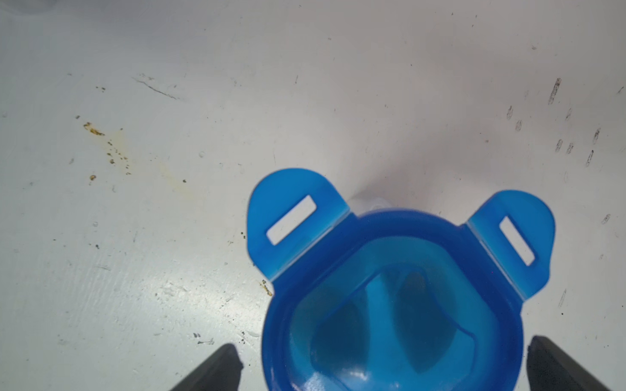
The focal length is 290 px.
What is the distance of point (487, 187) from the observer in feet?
0.728

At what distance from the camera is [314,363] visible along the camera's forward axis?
0.103m

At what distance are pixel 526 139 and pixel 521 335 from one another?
0.625 ft

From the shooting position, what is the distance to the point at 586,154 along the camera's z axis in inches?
8.28

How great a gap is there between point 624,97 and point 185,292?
40.3cm

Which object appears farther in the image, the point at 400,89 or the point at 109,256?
the point at 109,256

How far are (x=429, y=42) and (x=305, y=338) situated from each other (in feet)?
0.729

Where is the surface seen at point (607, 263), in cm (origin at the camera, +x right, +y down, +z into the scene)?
(26.7, 5.8, 21.5)

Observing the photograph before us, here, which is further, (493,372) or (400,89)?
(400,89)

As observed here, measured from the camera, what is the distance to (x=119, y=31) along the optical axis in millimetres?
242

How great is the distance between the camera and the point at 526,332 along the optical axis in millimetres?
227

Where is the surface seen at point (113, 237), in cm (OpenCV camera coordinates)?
(-15.0, 3.0, 25.6)

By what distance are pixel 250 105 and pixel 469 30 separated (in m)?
0.186

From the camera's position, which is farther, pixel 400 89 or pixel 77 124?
pixel 77 124

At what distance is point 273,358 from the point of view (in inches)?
3.96

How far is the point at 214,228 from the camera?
24.7cm

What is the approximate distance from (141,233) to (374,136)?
19.8 centimetres

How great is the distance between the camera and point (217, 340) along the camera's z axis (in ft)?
0.836

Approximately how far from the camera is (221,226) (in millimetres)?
247

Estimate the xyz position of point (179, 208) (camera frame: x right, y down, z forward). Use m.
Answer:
(-0.101, 0.010, 0.249)

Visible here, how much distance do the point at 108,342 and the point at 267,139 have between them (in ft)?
0.648
